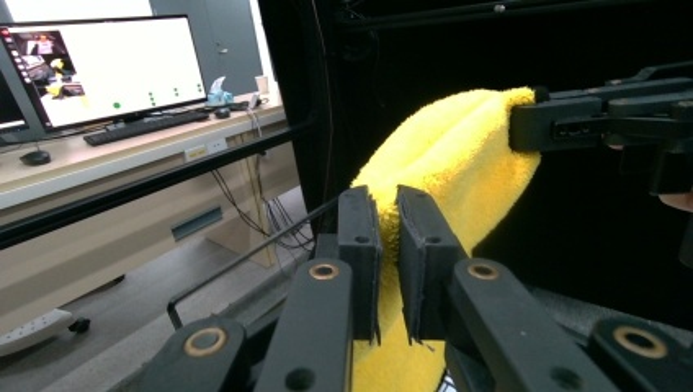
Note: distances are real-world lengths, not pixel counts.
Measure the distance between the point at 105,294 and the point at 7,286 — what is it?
0.711 metres

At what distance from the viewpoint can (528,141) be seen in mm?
179

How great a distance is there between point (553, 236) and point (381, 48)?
0.868 meters

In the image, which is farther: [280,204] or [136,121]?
[280,204]

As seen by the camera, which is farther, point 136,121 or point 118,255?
point 136,121

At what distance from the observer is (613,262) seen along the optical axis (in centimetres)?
107.8

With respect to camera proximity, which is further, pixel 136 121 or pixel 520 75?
pixel 136 121

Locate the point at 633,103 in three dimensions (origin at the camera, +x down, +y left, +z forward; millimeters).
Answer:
(-42, -131, 161)

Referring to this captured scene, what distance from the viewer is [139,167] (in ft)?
3.872

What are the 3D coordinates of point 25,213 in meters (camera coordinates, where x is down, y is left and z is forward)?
(0.047, 0.891, 0.975)

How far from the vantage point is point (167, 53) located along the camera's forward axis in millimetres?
1468

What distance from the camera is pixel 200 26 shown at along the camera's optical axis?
447.8cm

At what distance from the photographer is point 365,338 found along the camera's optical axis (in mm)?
89

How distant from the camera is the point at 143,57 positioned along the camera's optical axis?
141.3cm

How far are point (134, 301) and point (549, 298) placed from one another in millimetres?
1713

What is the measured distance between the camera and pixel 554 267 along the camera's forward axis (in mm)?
1199

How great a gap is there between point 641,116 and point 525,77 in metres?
0.987

